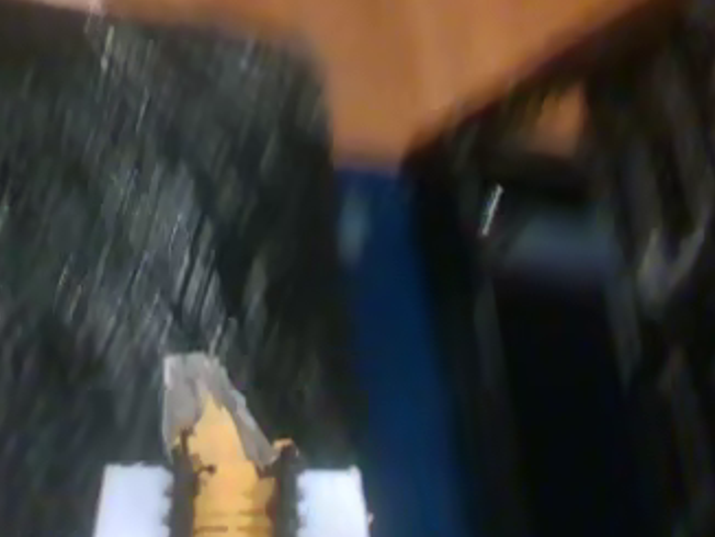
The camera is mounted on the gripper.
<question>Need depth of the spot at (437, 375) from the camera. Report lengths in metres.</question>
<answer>Around 0.692 metres</answer>
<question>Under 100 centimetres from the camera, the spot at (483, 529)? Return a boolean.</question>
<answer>True</answer>
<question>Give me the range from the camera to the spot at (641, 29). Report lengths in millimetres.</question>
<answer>Around 600 millimetres</answer>
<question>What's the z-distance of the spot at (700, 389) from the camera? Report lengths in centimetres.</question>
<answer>Around 54.1 centimetres</answer>
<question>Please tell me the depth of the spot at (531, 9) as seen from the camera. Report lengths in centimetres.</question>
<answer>Around 213.4 centimetres</answer>
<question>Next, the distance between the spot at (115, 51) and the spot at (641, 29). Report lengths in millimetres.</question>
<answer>Around 232 millimetres</answer>
